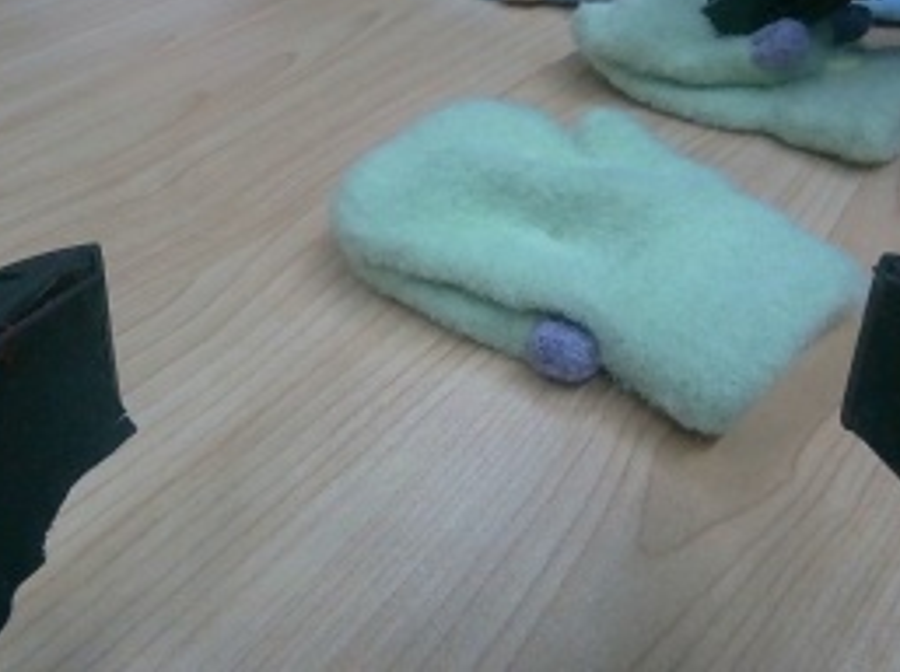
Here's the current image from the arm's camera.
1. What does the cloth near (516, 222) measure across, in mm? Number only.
108
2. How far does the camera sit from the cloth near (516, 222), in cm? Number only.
18.0
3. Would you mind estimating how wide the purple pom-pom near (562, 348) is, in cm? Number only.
1.5
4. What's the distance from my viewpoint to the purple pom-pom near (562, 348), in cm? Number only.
15.9
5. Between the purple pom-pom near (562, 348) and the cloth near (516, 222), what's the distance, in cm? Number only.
3.5
